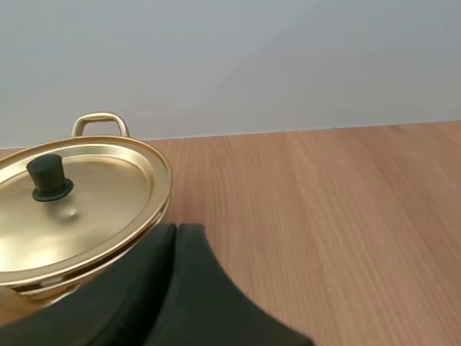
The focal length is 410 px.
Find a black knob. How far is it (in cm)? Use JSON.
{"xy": [53, 185], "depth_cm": 27.0}
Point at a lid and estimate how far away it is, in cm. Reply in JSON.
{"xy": [55, 209], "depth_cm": 26.1}
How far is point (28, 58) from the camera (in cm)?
45.6
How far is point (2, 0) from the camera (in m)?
0.42
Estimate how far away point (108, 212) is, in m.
0.26
